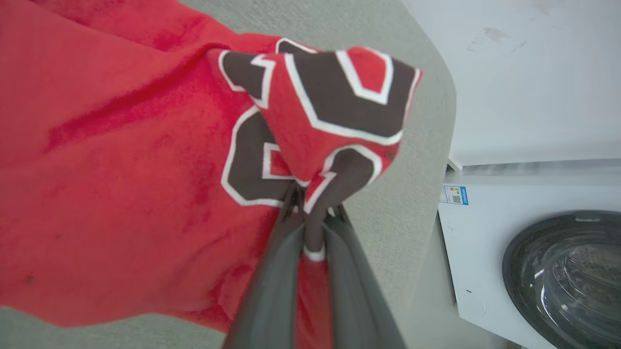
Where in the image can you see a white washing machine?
[533,252]

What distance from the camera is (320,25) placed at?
0.210m

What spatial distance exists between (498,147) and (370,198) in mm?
691

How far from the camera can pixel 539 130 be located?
1.926 feet

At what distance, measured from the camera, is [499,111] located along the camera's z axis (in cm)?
59.3

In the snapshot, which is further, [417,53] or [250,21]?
[417,53]

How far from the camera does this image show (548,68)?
1.488ft

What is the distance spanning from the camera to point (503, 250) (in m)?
0.748

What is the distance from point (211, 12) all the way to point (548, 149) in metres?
0.858

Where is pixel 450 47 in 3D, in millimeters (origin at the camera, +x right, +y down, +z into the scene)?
(305, -269, 504)

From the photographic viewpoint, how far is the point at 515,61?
47.3 centimetres

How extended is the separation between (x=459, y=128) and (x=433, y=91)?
0.475 m

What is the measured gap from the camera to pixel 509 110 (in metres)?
0.577

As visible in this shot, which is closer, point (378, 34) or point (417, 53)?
point (378, 34)

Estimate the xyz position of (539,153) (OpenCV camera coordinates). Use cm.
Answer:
(65.4, -5.1, 65.2)

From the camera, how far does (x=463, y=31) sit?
0.466 m

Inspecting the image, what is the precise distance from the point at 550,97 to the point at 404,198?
522mm
